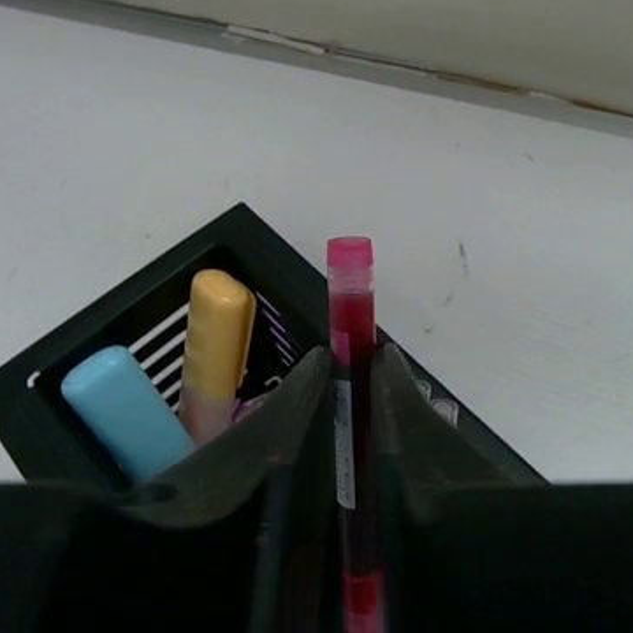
Dragging both straight at the camera, does the red pen seen at (350, 254) reach it after the blue pen seen at (113, 394)? -> no
Always grabbing the rightmost remaining item in view, which of the blue pen seen at (113, 394) or the red pen seen at (350, 254) gets picked second? -> the blue pen
Looking at this photo, which side of the red pen seen at (350, 254) holds the blue pen seen at (113, 394), left or right? -> left
At a constant speed, which of the blue pen seen at (113, 394) or the red pen seen at (350, 254) would the camera reach sooner if heading straight for it? -> the red pen
